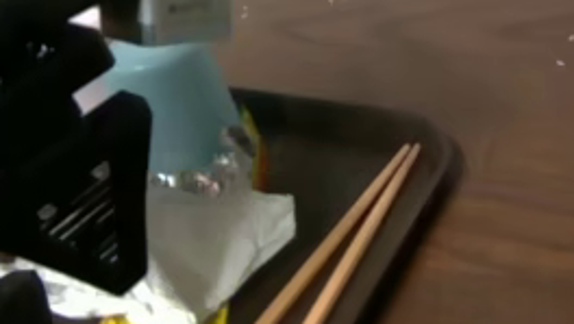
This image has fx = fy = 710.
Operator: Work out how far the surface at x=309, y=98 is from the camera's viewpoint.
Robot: roughly 0.472 metres
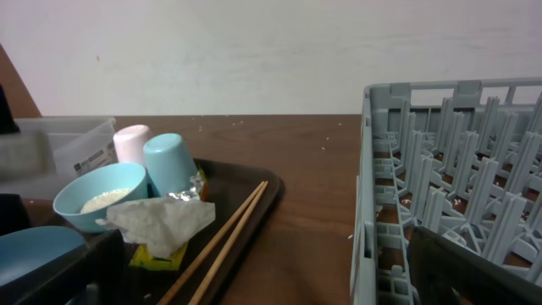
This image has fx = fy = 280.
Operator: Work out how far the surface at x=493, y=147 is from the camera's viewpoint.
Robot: roughly 0.370 metres
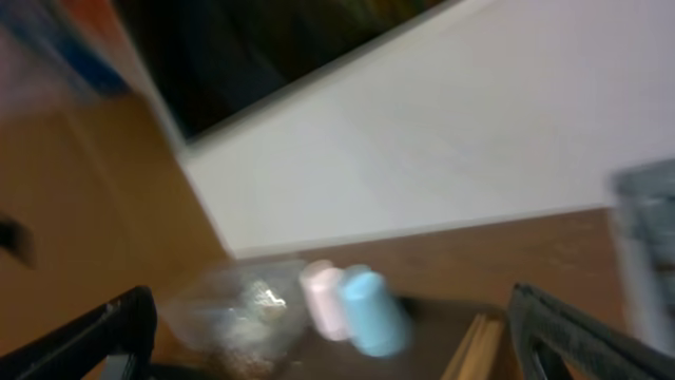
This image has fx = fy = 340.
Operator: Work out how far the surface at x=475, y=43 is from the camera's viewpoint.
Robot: roughly 0.536 metres
